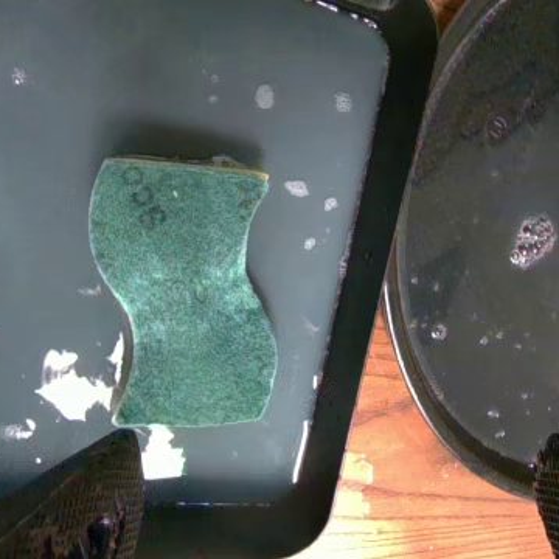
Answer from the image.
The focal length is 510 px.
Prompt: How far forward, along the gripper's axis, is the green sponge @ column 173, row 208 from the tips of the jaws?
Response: Looks like 12.9 centimeters.

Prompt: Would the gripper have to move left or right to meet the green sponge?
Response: Left!

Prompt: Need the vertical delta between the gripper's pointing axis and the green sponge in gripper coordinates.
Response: A correction of 0.7 centimeters up.

